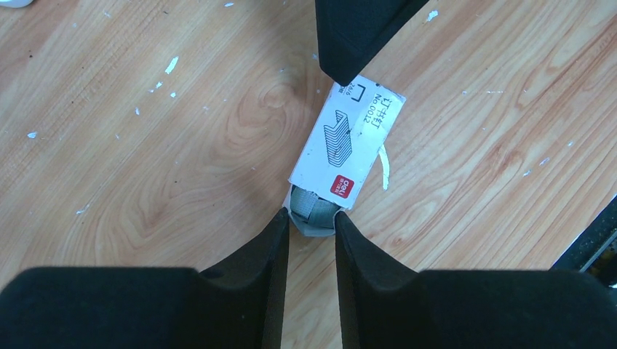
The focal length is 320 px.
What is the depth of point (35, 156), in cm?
14.2
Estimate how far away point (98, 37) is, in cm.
14.0
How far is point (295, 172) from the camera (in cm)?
13.5
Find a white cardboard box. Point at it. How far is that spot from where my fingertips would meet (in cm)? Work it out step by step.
Where the fingertips would meet: at (312, 216), depth ~ 14.9 cm
White cardboard box: at (363, 107), depth ~ 13.3 cm
Ahead = object depth - fingertip depth = 13.3 - 14.9 = -1.6 cm
Right of the fingertips ~ 2.2 cm
Down from the fingertips ~ -4.8 cm
Distance = sqrt(ahead**2 + right**2 + down**2) = sqrt((-1.6)**2 + 2.2**2 + (-4.8)**2) = 5.5 cm
